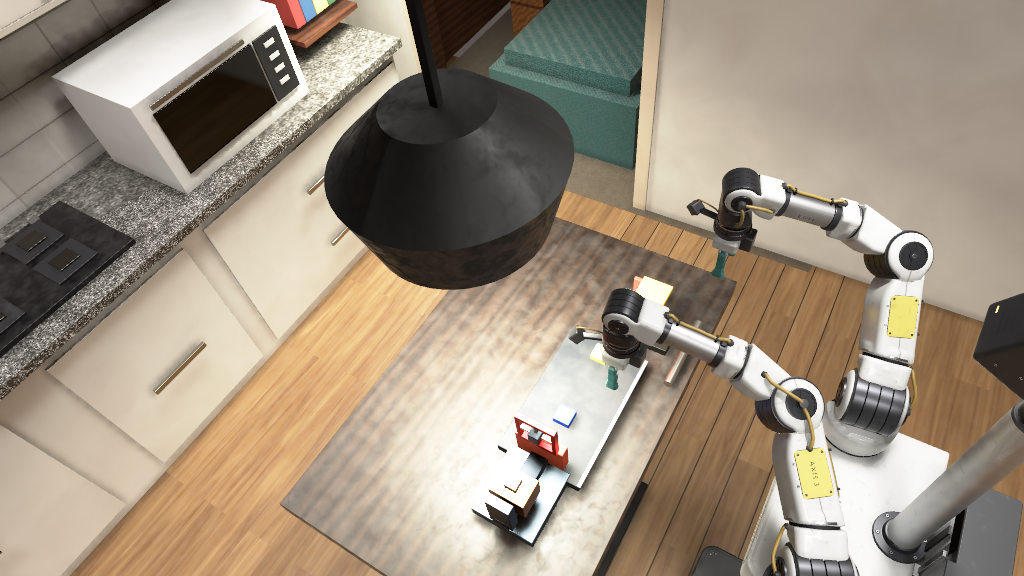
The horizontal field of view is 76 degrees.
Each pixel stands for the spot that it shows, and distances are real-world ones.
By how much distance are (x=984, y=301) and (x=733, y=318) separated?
1023 millimetres

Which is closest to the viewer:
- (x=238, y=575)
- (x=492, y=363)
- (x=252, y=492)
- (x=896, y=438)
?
(x=896, y=438)

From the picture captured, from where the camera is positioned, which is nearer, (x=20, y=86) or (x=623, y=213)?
(x=20, y=86)

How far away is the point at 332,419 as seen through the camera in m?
2.881

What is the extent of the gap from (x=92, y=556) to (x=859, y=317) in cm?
338.3

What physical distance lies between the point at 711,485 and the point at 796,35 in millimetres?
1718

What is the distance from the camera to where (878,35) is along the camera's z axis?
2246mm

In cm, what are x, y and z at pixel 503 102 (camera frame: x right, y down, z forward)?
(-1.3, -27.3, 96.2)

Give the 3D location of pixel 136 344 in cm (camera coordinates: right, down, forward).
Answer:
(-139.5, 21.0, 243.0)

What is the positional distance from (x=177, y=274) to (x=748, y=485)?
2.328 metres

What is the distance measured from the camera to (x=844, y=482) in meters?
1.228

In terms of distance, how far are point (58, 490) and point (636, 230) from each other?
270.8 centimetres

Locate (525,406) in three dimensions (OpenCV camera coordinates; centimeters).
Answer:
(3.4, 29.5, 163.0)

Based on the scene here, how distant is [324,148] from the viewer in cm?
291.0

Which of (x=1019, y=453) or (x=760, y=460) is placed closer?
(x=1019, y=453)

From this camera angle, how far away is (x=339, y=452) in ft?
5.348

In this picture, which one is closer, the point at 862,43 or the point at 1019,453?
the point at 1019,453

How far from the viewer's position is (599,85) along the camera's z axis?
11.309 ft

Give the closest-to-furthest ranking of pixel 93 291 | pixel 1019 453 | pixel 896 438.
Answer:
pixel 1019 453 → pixel 896 438 → pixel 93 291

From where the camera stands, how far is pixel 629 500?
148.9cm

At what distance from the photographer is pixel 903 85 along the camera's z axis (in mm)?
2322

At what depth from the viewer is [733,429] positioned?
8.773 feet

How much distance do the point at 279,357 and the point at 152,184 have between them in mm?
971
